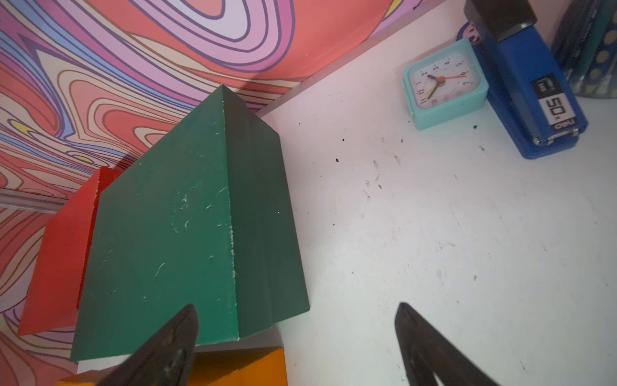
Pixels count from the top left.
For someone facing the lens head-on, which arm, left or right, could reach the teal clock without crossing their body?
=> Left
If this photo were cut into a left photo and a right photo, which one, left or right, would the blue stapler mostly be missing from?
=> Left
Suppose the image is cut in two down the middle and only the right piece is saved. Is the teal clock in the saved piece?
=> Yes
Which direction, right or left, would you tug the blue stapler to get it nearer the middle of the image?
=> Left
